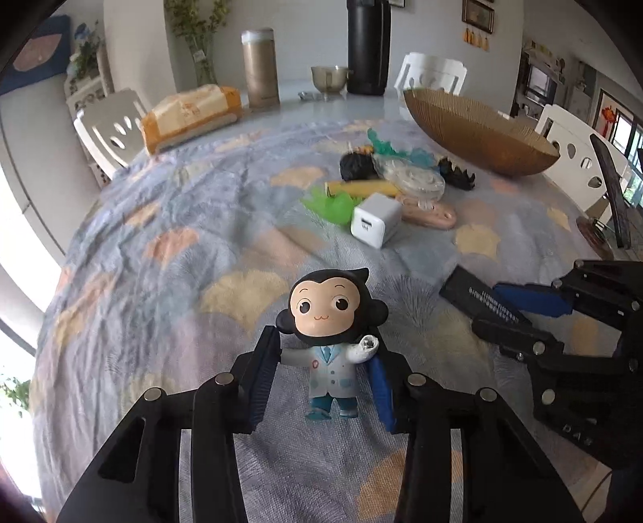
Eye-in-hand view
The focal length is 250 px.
Tell me if point (336, 311) is beyond 20 centimeters from the camera. Answer yes or no.
Answer: No
Work out which of point (420, 84) and point (134, 253) is closer to the camera.
Answer: Point (134, 253)
Report the depth value at point (500, 379).
Answer: Approx. 10.6 centimeters
Figure out whether point (171, 390) or point (453, 313) is nearer the camera.
Answer: Point (171, 390)
I'd like the distance from the camera to point (263, 306).
Answer: Approx. 14.4 centimeters
Measure how far point (453, 313) and point (134, 253) are from each other.
Answer: Approx. 25.6 centimeters
